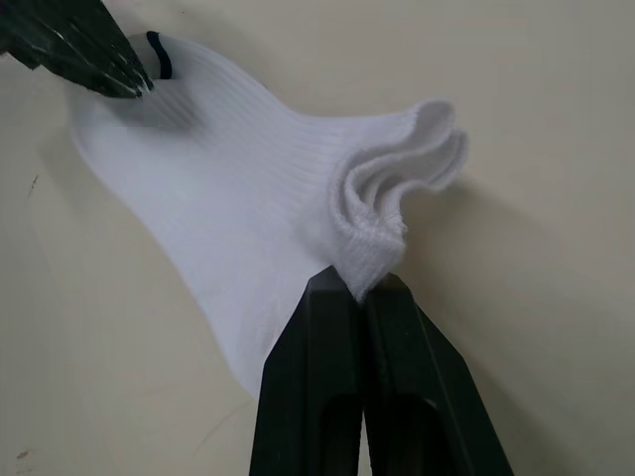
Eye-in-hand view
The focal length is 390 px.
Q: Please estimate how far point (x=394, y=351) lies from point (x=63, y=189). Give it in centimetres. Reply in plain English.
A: Measured in 3D, the distance from point (x=394, y=351) to point (x=63, y=189) is 20.3 centimetres.
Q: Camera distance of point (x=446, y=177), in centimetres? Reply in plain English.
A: The camera is separated from point (x=446, y=177) by 10.1 centimetres.
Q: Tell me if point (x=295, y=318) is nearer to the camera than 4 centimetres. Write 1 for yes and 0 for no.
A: 0
